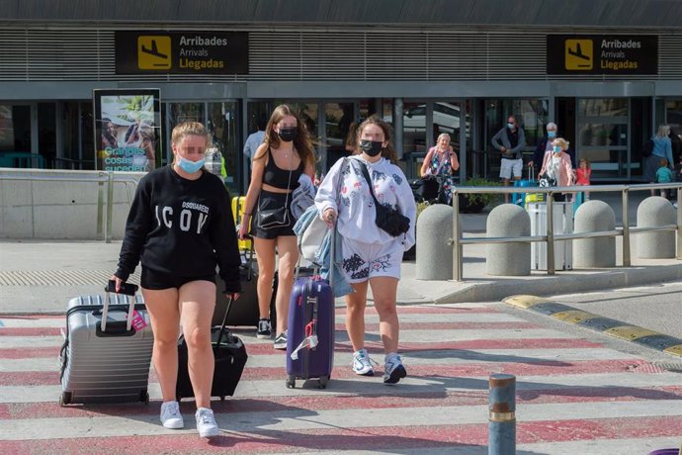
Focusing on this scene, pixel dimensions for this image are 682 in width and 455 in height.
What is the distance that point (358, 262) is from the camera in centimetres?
786

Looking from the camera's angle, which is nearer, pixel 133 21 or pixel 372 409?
pixel 372 409

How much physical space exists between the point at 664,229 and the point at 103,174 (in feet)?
25.6

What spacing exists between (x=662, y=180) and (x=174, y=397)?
19654 mm

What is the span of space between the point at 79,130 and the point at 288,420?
2009 cm

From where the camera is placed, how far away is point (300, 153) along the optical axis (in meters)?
9.09

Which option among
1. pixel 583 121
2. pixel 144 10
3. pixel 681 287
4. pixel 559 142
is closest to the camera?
pixel 681 287

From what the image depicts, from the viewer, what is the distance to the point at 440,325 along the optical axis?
10.4 m

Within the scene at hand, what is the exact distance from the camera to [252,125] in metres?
26.0

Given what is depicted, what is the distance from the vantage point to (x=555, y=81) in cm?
2777

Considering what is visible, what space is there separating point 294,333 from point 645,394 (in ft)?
8.02

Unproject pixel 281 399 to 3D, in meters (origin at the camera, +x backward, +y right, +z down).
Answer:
(-7.46, -0.39, 1.11)

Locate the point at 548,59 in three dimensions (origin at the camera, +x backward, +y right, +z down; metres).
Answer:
(-27.70, 4.97, -4.02)

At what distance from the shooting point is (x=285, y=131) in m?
8.88

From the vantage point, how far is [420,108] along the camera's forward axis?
89.8ft

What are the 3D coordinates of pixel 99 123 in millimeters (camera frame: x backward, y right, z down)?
(-20500, -4294, -1853)

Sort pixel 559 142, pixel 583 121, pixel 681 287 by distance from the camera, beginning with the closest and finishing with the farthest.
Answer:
pixel 681 287 → pixel 559 142 → pixel 583 121

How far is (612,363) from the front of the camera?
29.1 ft

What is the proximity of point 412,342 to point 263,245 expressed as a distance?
1.57m

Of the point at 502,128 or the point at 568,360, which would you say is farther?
the point at 502,128

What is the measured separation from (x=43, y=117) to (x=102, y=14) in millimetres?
3111

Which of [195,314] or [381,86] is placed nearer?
[195,314]

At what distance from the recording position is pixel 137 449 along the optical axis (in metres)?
6.17
